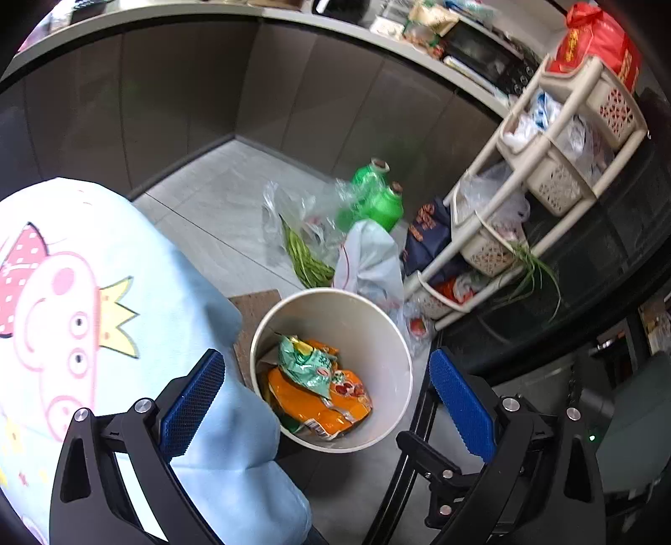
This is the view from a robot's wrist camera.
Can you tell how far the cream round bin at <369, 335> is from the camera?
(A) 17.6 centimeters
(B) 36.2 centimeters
B
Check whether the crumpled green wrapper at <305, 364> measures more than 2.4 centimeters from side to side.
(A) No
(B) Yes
B
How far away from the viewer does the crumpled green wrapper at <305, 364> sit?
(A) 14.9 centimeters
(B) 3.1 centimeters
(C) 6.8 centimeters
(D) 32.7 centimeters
D
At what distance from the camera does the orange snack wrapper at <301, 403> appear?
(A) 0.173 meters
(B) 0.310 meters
B
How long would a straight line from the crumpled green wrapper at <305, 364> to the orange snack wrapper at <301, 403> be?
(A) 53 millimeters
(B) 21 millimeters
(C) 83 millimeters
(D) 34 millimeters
A
